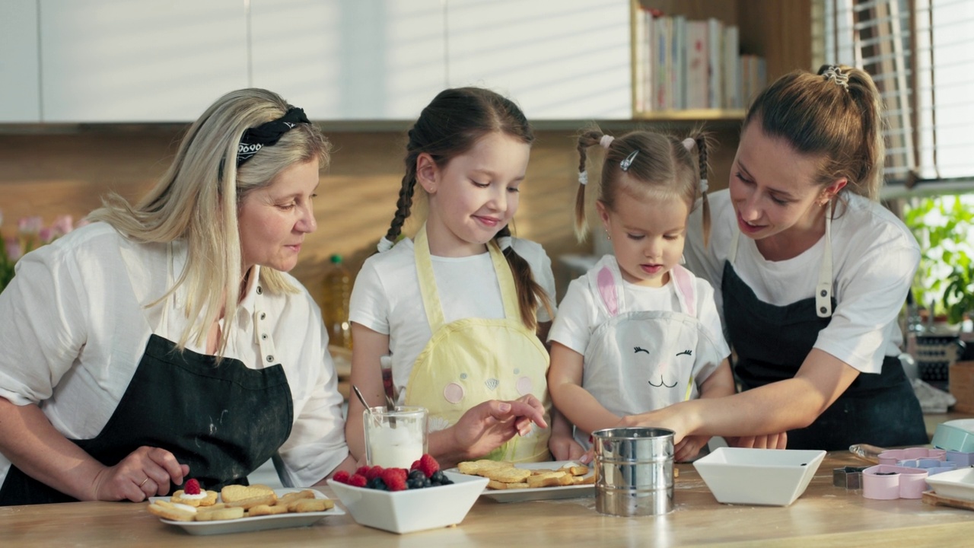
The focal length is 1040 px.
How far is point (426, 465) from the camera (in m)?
1.253
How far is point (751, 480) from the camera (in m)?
1.299
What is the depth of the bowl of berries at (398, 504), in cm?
121.5
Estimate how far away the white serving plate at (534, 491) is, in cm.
138.0
